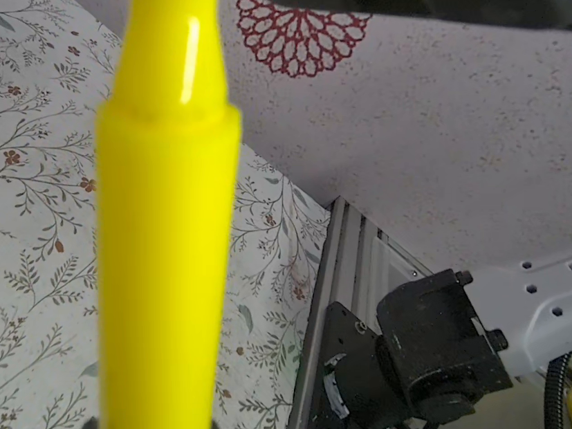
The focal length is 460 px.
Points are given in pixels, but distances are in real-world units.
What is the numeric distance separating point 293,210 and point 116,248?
1.916 ft

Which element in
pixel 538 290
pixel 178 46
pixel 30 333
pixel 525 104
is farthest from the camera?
pixel 525 104

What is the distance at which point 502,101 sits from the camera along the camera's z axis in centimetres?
63.1

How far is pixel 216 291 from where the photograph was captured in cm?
5.4

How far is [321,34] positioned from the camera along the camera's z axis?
621 mm

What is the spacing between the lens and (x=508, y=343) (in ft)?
1.239

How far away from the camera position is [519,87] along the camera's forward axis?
62.1cm

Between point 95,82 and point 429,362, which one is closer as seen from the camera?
point 429,362

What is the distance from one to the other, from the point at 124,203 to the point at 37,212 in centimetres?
36.8

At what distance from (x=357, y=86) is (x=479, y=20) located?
583 mm

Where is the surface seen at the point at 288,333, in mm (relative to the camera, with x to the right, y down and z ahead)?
(-4, 109, 485)

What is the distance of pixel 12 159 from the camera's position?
1.209ft

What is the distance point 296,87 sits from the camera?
66.2cm

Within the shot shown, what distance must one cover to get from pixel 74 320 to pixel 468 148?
527mm

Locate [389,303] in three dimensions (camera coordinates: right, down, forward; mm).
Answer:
(76, 66, 420)

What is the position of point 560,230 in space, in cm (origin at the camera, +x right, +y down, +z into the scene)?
(32.2, 1.3, 69.7)

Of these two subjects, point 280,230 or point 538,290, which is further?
point 280,230

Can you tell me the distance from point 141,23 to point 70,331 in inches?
13.08

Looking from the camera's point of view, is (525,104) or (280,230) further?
(525,104)

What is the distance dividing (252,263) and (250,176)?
0.138 metres

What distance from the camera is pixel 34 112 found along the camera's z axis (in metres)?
0.420

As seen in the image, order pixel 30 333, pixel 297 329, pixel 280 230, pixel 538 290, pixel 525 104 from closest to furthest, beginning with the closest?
pixel 30 333 < pixel 538 290 < pixel 297 329 < pixel 280 230 < pixel 525 104

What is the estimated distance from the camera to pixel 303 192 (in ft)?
2.210
